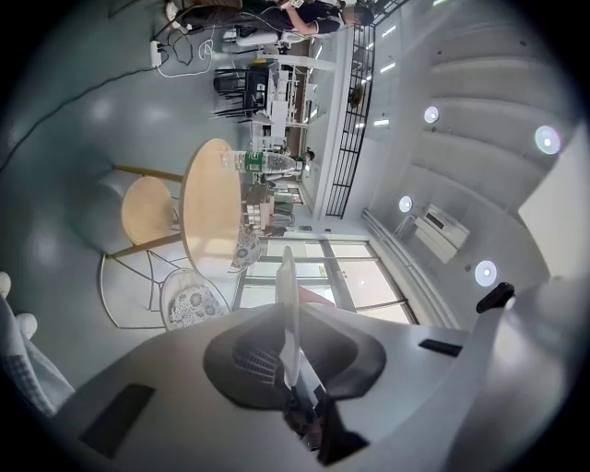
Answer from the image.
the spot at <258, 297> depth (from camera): 2.94 m.
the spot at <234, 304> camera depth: 2.73 m.
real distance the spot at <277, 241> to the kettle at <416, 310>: No kettle in this image.
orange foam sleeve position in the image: No orange foam sleeve visible.
